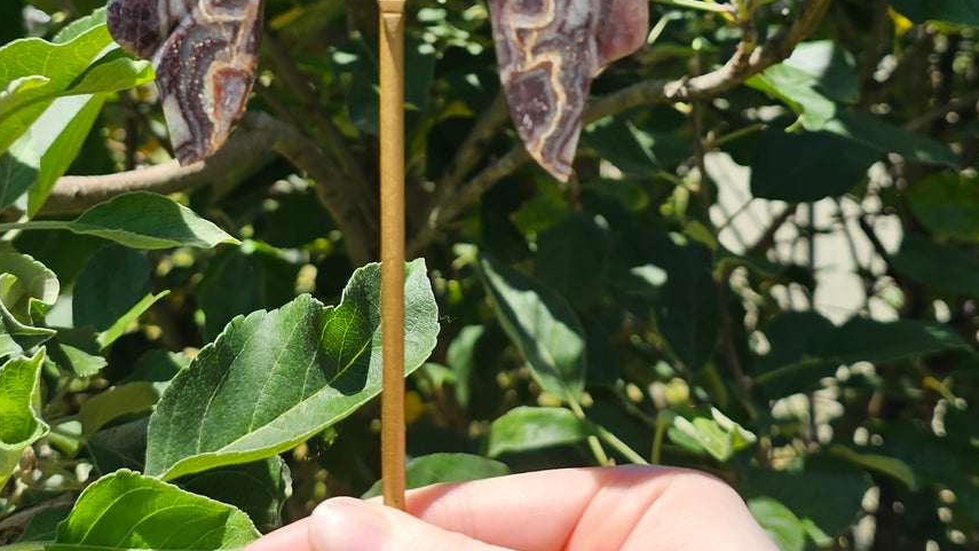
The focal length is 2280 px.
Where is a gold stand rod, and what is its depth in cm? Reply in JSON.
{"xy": [392, 250], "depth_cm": 45.8}
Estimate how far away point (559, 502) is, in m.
0.52
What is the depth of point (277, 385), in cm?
49.6
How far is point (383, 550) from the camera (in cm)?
44.8
